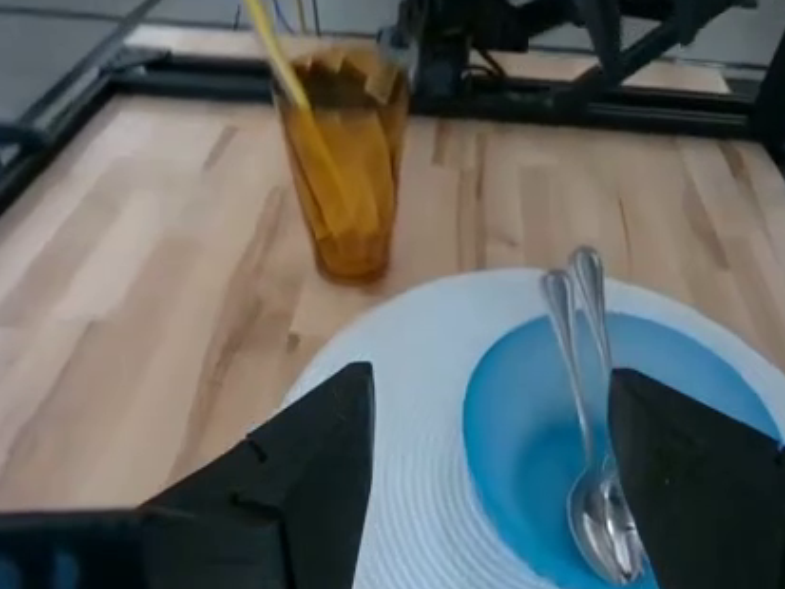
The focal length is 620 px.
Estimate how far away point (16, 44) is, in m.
2.62
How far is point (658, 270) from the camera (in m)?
0.54
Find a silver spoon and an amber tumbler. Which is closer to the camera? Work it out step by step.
Silver spoon: pixel (592, 523), depth ≈ 35.6 cm
Amber tumbler: pixel (343, 137), depth ≈ 40.8 cm
Comparison: 35.6 < 40.8
Closer to the camera: silver spoon
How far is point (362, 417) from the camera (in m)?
0.09
